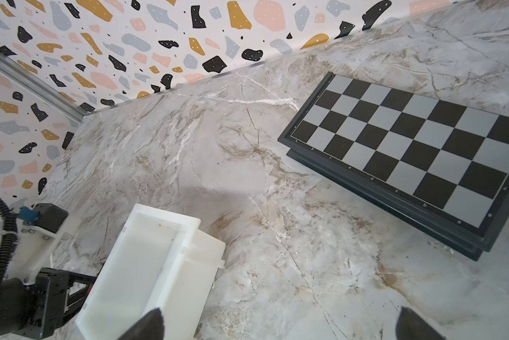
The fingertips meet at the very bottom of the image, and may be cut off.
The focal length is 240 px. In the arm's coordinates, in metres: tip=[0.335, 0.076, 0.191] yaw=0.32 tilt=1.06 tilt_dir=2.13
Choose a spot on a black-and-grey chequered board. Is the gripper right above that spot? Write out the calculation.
Black-and-grey chequered board: pixel (442, 150)
Going straight down, the gripper lands at: (350, 335)
Offset right in the picture ≈ 0.118 m
Offset up in the picture ≈ 0.149 m
Picture right, in the arm's axes = (cos(yaw), sin(yaw)) = (cos(0.32), sin(0.32)) = (0.949, 0.315)
Picture up, in the arm's axes = (-sin(yaw), cos(yaw)) = (-0.315, 0.949)
Move = offset right × picture right + offset up × picture up = 0.118 × (0.949, 0.315) + 0.149 × (-0.315, 0.949) = (0.065, 0.179) m
Goal = tip + move = (0.335, 0.076) + (0.065, 0.179) = (0.400, 0.255) m
Distance to move = √(0.065² + 0.179²) = 0.190 m
Lined up (within 0.02 m)? 0.190 ≥ 0.02, so no
